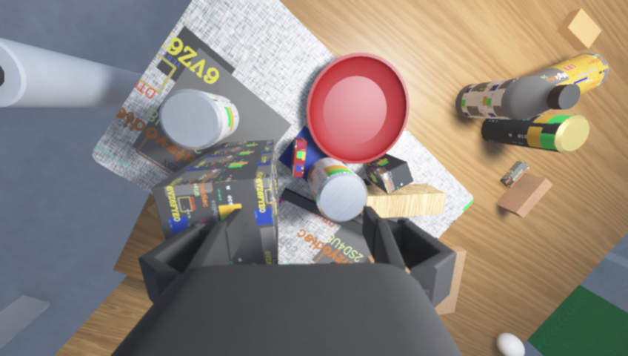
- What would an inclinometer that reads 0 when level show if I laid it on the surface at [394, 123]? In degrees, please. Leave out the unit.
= 35
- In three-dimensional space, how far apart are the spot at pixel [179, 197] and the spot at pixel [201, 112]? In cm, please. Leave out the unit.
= 12.4
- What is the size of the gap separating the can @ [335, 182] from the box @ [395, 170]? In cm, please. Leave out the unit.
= 3.3
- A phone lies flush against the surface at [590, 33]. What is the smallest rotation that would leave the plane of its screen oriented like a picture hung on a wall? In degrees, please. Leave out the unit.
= 90
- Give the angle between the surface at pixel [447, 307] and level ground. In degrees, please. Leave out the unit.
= 0
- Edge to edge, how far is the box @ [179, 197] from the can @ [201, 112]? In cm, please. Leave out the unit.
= 0.8
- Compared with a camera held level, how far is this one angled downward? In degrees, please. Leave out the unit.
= 71
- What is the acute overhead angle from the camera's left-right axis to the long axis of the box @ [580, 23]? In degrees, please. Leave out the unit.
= 29
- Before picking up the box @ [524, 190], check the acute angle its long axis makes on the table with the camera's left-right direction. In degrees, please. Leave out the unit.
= 56
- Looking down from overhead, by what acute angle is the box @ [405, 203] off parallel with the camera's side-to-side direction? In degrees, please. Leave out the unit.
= 1
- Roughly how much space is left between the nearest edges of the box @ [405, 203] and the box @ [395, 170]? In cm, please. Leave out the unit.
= 1.0
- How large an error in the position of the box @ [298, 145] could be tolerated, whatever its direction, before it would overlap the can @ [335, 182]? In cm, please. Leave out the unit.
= 1.4
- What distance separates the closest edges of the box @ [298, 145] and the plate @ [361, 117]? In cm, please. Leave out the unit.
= 1.2
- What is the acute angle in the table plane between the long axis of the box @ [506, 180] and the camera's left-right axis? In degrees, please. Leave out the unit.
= 53
